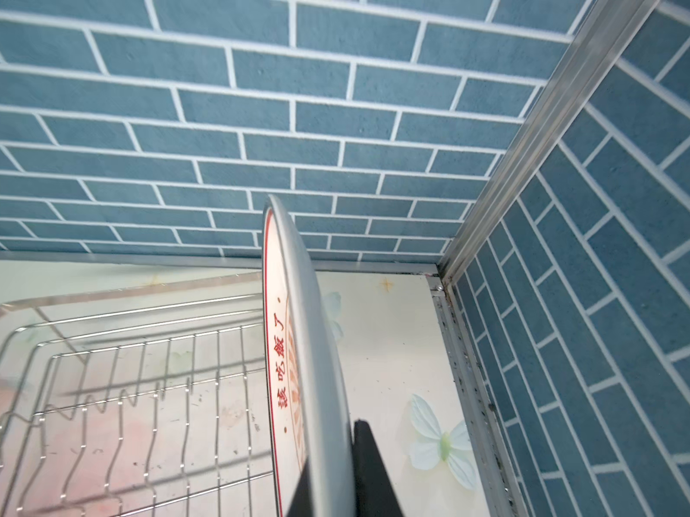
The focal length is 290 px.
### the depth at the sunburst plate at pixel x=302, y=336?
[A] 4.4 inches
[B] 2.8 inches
[B] 2.8 inches

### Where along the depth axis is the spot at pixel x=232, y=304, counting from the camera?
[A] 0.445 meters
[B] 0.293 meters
[A] 0.445 meters

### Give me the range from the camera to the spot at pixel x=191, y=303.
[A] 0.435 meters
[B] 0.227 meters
[A] 0.435 meters

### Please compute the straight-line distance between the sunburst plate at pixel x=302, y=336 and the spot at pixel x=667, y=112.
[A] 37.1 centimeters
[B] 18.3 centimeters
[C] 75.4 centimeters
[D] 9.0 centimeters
[A] 37.1 centimeters

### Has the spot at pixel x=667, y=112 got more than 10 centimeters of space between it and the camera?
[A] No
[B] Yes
[B] Yes

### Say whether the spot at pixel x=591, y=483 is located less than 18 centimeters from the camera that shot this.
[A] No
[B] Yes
[A] No

